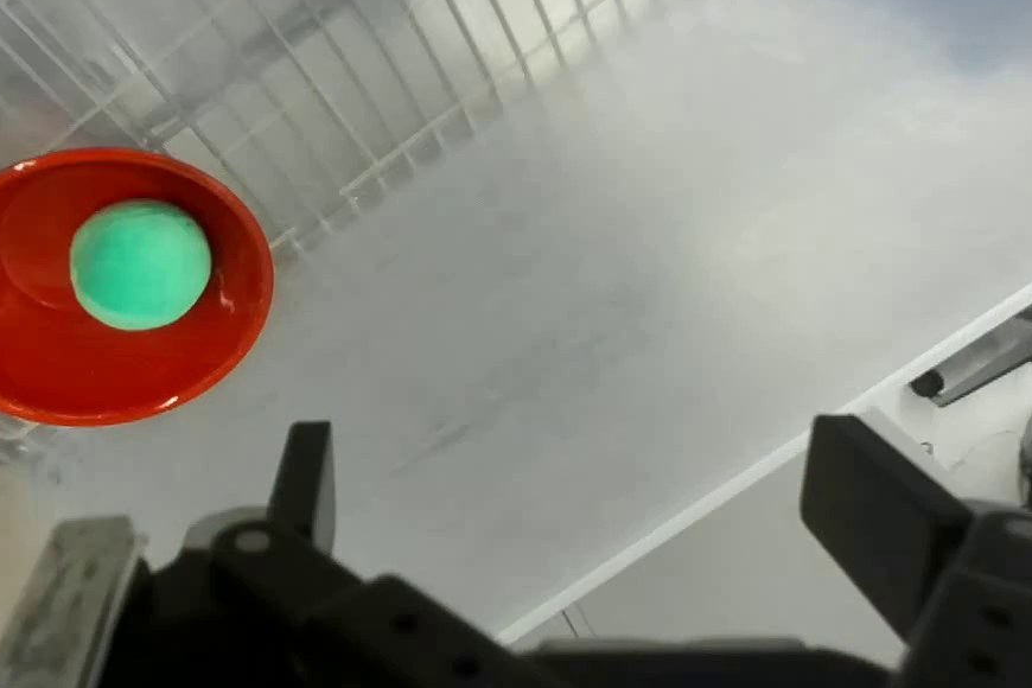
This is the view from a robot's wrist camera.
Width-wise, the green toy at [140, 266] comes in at 6.5 centimeters.
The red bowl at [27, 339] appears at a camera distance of 43.8 centimeters.
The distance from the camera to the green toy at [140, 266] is 40.2 centimeters.
